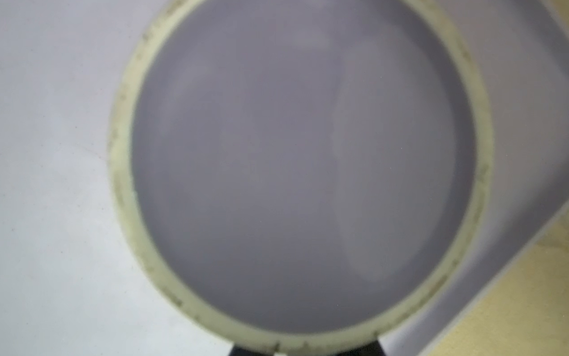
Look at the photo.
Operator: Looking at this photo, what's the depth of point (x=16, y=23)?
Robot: Approx. 13.1cm.
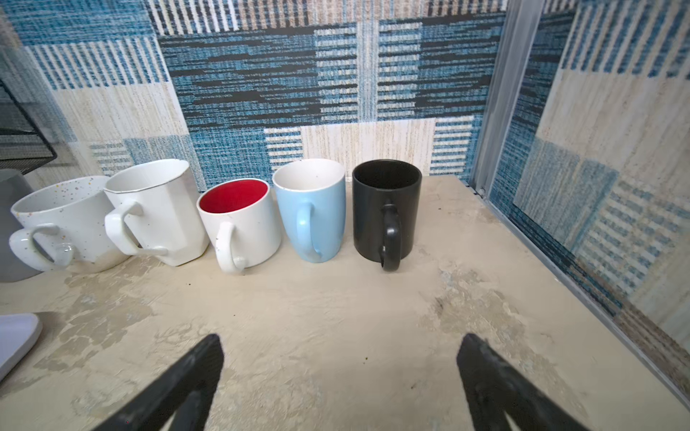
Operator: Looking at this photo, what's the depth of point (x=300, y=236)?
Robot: Approx. 23.0cm.
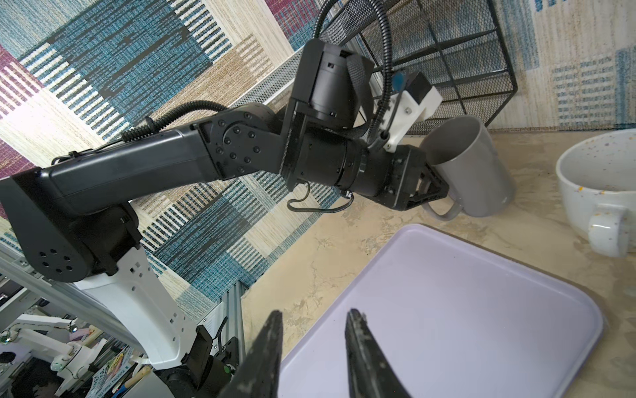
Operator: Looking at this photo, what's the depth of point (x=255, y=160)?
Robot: Approx. 21.4cm.
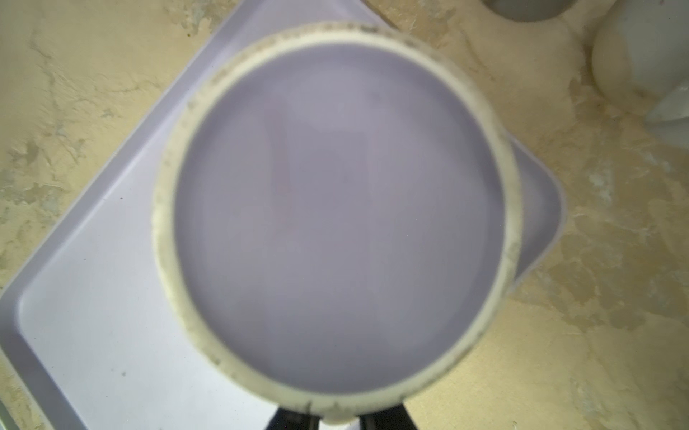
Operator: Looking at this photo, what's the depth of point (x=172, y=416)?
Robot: Approx. 18.8cm.
